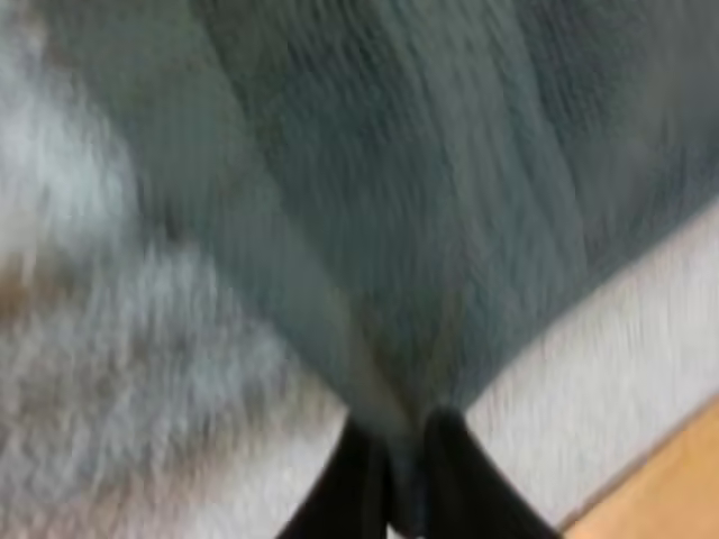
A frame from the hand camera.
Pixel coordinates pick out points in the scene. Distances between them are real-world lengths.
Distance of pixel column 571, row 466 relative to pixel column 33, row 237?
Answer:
15.6 centimetres
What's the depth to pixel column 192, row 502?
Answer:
13.4 centimetres
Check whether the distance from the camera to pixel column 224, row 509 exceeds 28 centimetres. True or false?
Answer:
false
